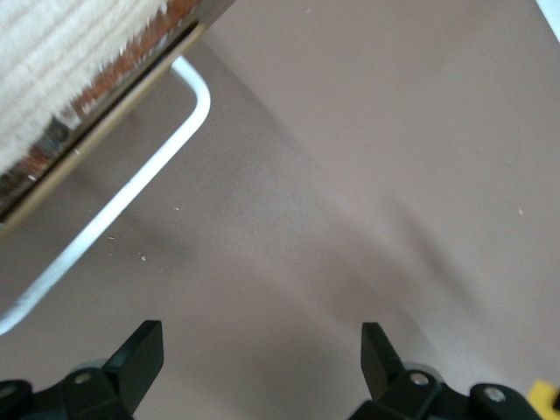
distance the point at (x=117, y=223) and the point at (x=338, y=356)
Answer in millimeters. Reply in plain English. It's about 278 millimeters.
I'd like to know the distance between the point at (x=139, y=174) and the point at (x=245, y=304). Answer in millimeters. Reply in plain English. They're about 164 millimeters apart.
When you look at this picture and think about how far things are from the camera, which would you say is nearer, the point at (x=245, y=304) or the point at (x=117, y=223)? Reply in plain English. That's the point at (x=117, y=223).
